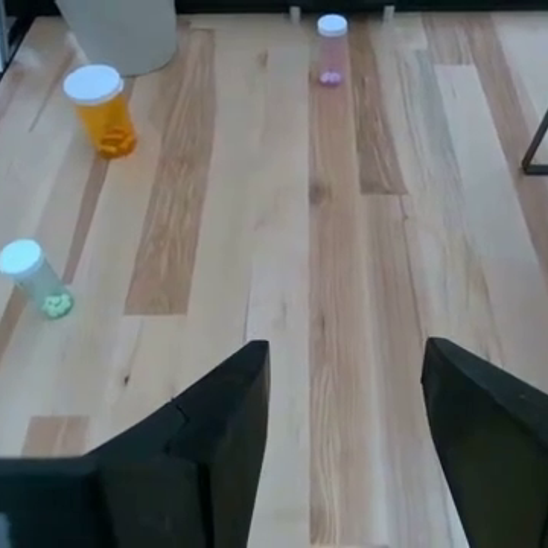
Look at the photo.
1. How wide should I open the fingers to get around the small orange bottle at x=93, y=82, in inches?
~1.5 inches
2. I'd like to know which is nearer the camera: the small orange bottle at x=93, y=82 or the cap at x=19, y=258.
The cap
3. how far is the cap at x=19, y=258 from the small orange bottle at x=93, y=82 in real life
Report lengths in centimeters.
~17.1 centimeters
